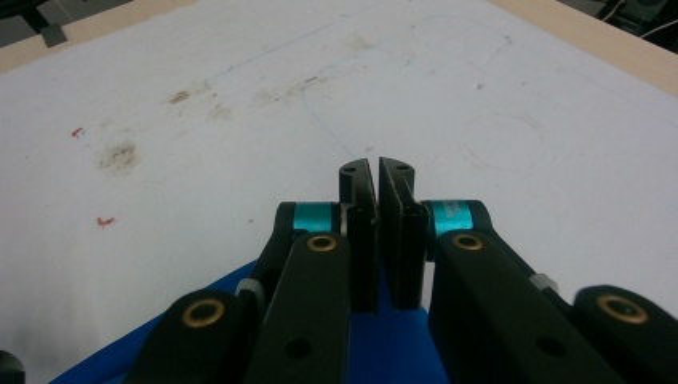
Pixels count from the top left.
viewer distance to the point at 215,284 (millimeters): 184
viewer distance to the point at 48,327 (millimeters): 180
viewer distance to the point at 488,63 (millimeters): 269
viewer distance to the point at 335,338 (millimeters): 51
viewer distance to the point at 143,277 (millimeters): 191
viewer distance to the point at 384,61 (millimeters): 280
